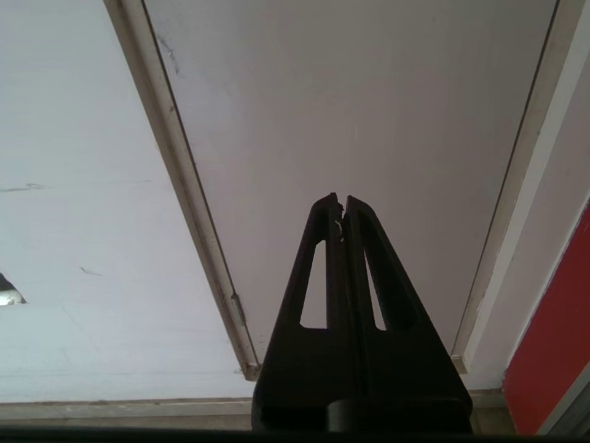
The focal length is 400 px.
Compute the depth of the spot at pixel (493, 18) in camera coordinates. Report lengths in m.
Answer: around 0.485 m
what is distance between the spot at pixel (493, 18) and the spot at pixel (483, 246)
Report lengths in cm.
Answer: around 40.8 cm
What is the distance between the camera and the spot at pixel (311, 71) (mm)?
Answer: around 536 mm
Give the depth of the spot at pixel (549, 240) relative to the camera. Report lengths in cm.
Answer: around 67.6 cm
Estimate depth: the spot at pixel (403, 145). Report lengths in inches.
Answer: around 23.9 in
